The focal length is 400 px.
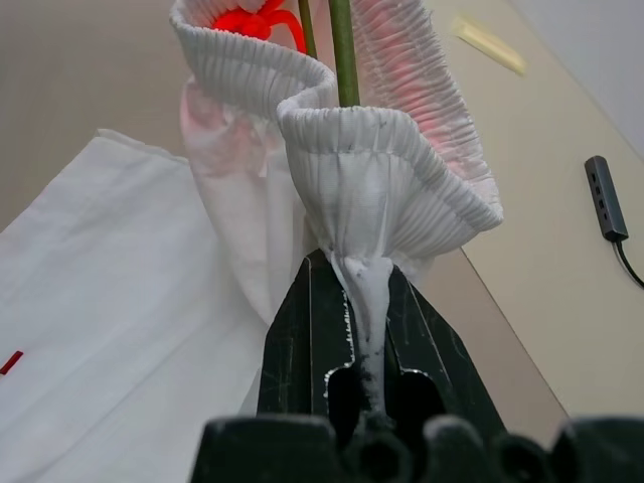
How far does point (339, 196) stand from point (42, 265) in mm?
229

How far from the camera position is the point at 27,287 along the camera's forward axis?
21.8cm

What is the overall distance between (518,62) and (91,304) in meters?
0.634

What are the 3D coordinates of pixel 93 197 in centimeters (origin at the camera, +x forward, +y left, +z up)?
(26.0, 14.9, 2.8)

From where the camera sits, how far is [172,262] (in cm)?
25.9

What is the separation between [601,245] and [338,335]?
0.491 metres

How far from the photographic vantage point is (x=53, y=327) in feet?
0.695

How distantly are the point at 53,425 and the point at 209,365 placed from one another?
8.0cm

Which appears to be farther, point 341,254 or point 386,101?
point 386,101

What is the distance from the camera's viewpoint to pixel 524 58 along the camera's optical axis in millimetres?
599

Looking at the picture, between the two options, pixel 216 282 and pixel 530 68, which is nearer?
pixel 216 282

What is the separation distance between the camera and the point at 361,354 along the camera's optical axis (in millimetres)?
65

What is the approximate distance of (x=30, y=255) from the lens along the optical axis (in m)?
0.228

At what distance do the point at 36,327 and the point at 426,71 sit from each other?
0.225 metres

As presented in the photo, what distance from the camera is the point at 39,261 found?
0.229 meters

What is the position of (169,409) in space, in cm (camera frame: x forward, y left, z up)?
(21.6, 8.2, -9.3)

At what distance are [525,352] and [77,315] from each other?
335 mm

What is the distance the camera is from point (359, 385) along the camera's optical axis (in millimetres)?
61

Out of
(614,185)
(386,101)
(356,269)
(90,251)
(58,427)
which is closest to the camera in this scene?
(356,269)

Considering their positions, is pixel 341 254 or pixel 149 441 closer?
pixel 341 254

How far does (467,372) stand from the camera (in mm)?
60

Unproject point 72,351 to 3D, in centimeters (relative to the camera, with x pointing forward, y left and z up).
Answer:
(20.9, 13.1, -6.0)

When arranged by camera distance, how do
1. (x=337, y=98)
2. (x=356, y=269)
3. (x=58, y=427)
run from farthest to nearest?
(x=58, y=427)
(x=337, y=98)
(x=356, y=269)
